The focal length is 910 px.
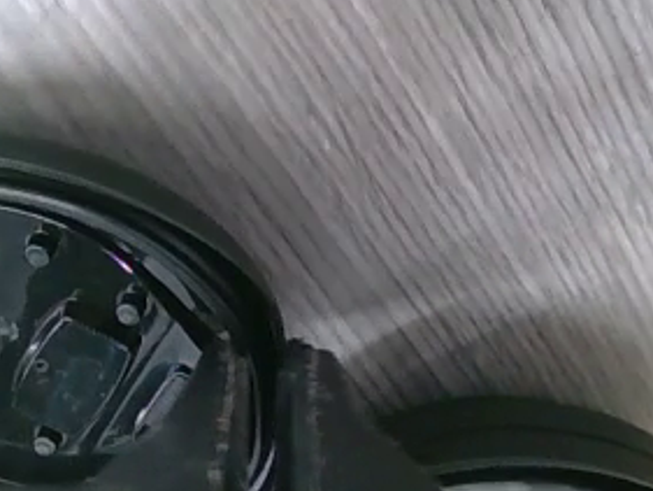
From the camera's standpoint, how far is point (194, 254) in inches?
5.31

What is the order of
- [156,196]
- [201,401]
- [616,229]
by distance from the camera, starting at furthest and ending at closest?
[616,229], [156,196], [201,401]

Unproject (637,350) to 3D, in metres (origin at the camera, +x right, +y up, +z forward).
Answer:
(0.058, -0.019, 0.170)

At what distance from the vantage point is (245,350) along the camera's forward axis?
141 millimetres

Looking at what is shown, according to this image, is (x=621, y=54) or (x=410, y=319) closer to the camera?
(x=621, y=54)

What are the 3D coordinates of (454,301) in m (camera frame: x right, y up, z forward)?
(0.022, -0.010, 0.162)

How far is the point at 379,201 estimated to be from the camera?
0.492 ft

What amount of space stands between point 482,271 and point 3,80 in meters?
0.084

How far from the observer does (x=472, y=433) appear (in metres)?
0.157

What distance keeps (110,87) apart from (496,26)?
5.8 cm

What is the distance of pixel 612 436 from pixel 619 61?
0.064 meters

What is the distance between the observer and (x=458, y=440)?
15.5cm

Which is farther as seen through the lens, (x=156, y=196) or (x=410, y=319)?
(x=410, y=319)

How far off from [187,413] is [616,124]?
82mm

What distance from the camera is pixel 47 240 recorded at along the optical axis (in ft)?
0.460

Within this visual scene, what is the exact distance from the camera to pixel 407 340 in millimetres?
166

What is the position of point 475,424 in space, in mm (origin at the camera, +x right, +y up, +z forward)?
(26, -31, 159)

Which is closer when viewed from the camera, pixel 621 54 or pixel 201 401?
pixel 201 401

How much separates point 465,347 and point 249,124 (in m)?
0.059

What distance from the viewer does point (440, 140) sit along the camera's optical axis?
145mm

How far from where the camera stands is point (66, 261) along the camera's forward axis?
0.468 ft

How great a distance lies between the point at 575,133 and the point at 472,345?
0.044 m

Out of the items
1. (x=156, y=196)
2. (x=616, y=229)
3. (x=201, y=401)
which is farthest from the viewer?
(x=616, y=229)
